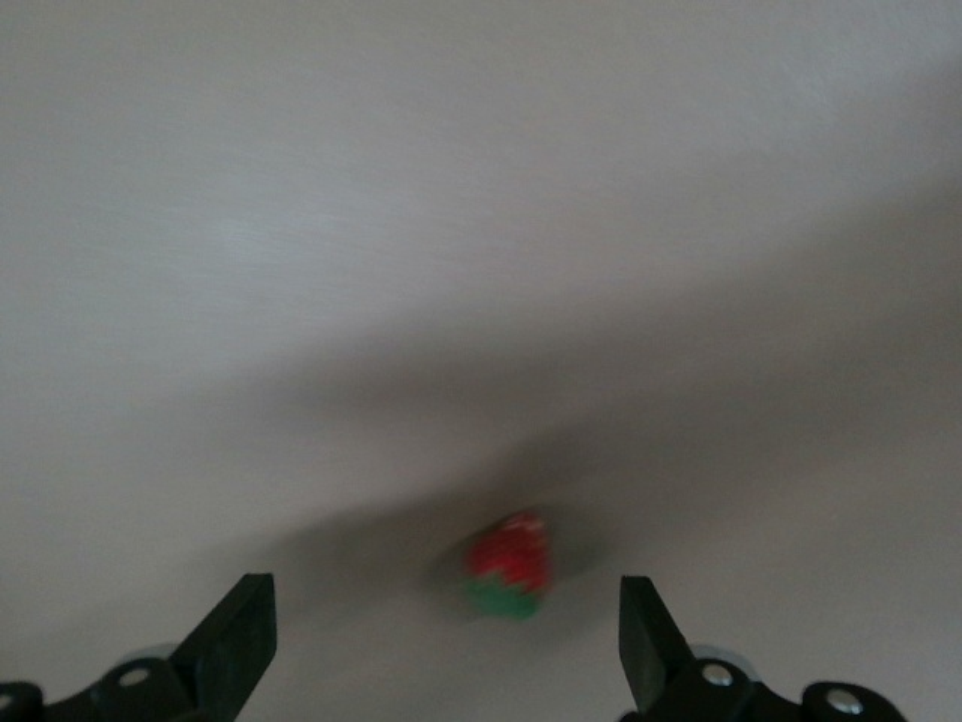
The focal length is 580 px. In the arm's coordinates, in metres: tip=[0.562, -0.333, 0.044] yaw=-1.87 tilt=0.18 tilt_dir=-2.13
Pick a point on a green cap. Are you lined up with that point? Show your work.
Green cap: at (510, 566)
Going straight down, the gripper lands at: (434, 520)
Offset right in the picture ≈ 0.024 m
Offset up in the picture ≈ -0.011 m
Picture right, in the arm's axes = (cos(yaw), sin(yaw)) = (cos(-1.87), sin(-1.87)) = (-0.295, -0.956)
Picture up, in the arm's axes = (-sin(yaw), cos(yaw)) = (0.956, -0.295)
Move = offset right * picture right + offset up * picture up = 0.024 * (-0.295, -0.956) + (-0.011) * (0.956, -0.295) = (-0.018, -0.020) m
Goal = tip + move = (0.562, -0.333) + (-0.018, -0.020) = (0.544, -0.353) m
Length of the move = sqrt((-0.018)^2 + (-0.020)^2) = 0.027 m
Lined up (within 0.02 m)? 0.027 >= 0.02, so no
